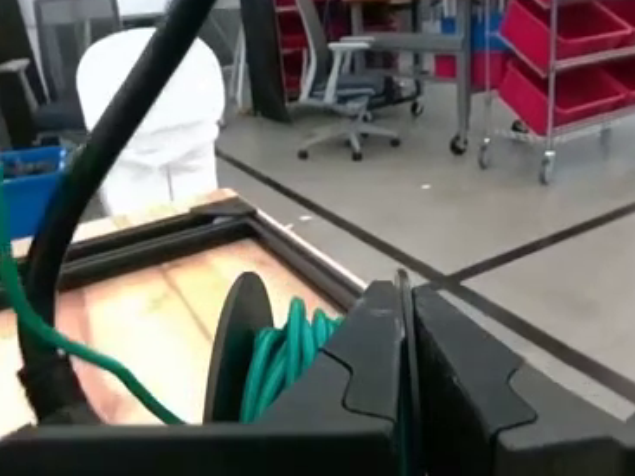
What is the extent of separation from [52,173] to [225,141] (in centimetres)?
244.7

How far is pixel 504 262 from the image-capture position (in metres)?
2.110

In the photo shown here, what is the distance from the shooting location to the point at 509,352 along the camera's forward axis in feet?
0.246

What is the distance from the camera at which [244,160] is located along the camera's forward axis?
12.287 feet

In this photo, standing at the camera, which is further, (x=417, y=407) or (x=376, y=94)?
(x=376, y=94)

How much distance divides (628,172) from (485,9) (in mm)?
1176

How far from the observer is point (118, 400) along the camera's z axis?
0.390m

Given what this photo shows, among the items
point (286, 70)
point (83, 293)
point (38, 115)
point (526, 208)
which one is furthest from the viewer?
point (286, 70)

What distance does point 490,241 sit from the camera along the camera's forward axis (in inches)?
89.59

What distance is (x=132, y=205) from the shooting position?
191.0 centimetres

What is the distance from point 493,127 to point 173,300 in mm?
3189

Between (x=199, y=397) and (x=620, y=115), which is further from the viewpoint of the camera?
(x=620, y=115)

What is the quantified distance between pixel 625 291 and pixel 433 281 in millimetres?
649

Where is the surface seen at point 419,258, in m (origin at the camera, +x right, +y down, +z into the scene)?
(0.407, 0.080, 2.202)

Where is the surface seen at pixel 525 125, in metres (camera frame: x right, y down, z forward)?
(1.133, -0.614, 2.955)

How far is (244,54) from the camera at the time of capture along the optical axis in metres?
4.608

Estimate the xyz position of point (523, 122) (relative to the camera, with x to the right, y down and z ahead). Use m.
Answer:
(1.104, -0.622, 2.903)

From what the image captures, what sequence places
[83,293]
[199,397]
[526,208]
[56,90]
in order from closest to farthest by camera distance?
[199,397]
[83,293]
[526,208]
[56,90]

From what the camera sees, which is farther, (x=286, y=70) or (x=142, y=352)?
(x=286, y=70)

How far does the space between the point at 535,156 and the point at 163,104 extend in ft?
7.572

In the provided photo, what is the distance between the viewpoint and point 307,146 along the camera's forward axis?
355.6 centimetres

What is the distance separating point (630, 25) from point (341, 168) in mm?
1762

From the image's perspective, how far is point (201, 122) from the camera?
1.820m
